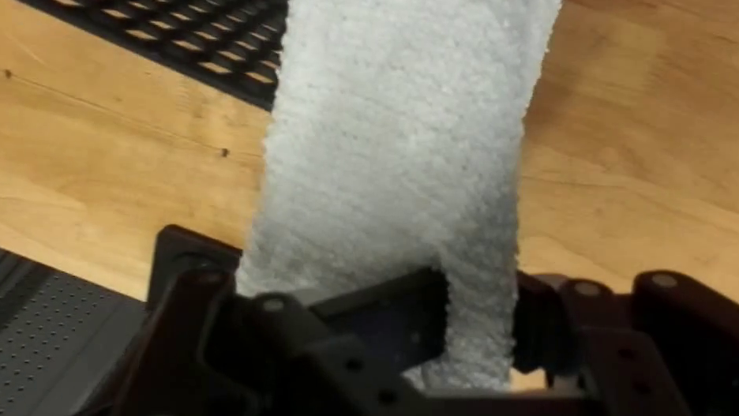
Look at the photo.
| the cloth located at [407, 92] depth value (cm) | 13.3 |
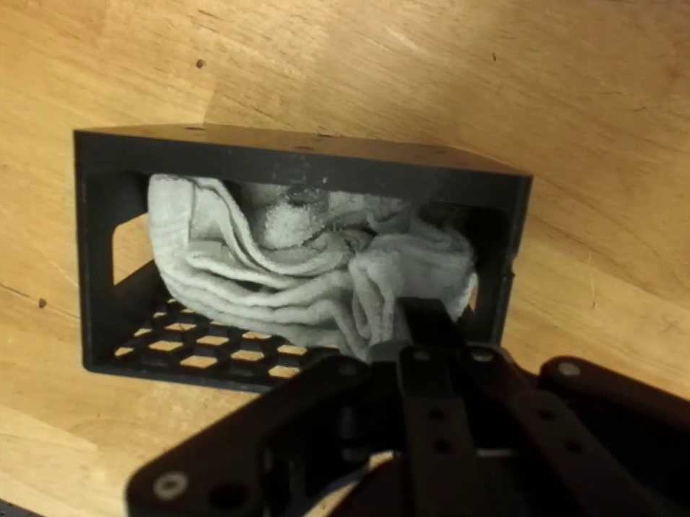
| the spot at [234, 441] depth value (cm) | 9.5 |
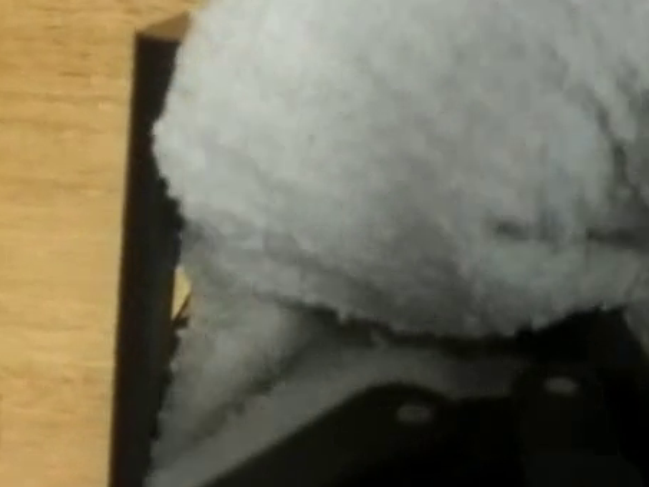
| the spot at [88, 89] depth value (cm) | 27.1 |
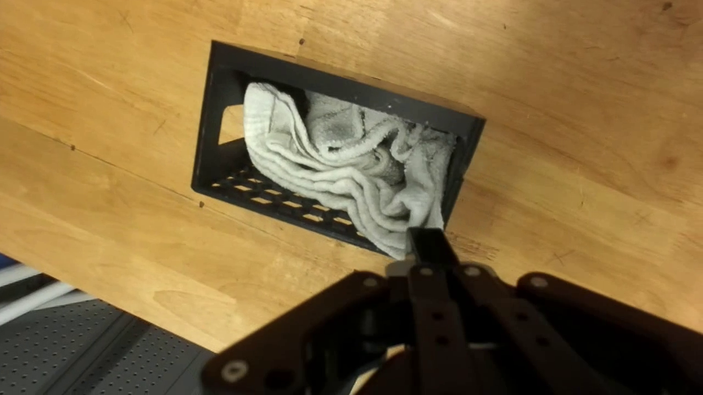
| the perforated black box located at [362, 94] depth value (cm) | 18.4 |
